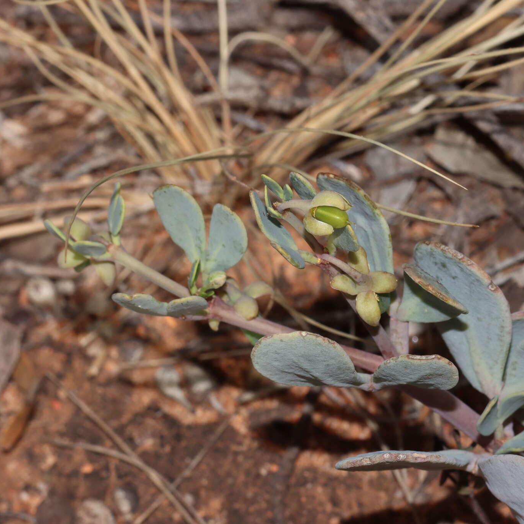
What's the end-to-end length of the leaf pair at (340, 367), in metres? 0.032
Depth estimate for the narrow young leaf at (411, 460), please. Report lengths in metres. 0.147
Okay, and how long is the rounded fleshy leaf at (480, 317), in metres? 0.027
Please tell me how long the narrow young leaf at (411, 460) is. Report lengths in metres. 0.023
